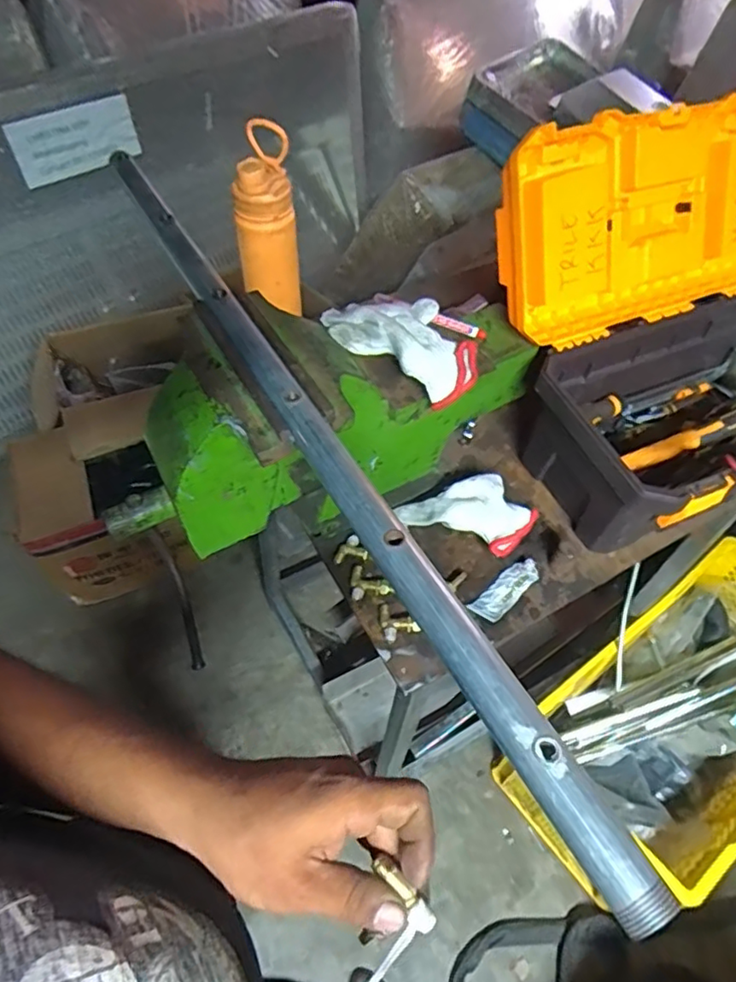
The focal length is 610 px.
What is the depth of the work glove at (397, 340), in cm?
63.2
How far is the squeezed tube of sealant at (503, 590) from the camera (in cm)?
67.1
